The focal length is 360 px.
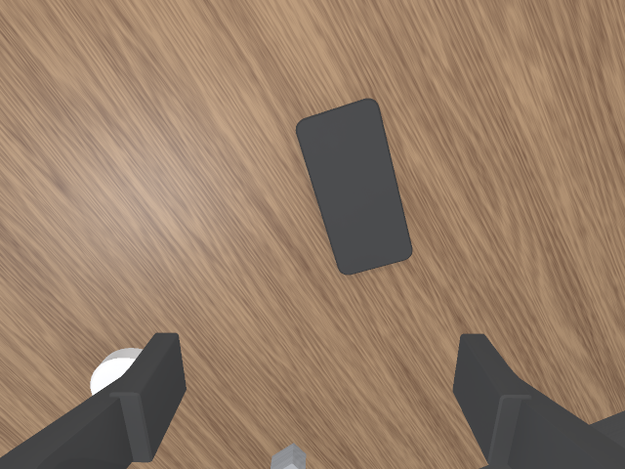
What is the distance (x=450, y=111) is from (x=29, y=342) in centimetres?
49.9

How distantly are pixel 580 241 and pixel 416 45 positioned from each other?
0.244 m

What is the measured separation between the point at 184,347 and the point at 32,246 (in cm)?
18.4

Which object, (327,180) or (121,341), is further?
(121,341)

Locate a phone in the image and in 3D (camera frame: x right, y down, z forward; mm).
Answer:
(355, 186), at (40, -44, 326)

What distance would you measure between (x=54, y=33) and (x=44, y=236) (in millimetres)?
188

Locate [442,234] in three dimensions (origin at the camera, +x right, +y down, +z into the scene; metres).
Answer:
(0.127, 0.000, 0.347)

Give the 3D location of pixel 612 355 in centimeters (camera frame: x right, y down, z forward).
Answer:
(32.6, 13.1, 38.7)

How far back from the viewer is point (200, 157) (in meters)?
0.329

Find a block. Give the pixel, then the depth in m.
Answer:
(289, 458), 0.420 m

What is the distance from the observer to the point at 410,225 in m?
0.345

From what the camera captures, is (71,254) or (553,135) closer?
(553,135)

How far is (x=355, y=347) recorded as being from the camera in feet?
1.282

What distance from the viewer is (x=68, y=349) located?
0.400 m

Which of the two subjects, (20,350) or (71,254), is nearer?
(71,254)

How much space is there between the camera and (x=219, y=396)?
41.6 centimetres

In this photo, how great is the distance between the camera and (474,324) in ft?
1.242

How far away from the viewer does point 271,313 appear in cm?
37.9

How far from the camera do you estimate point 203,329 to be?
0.388 metres
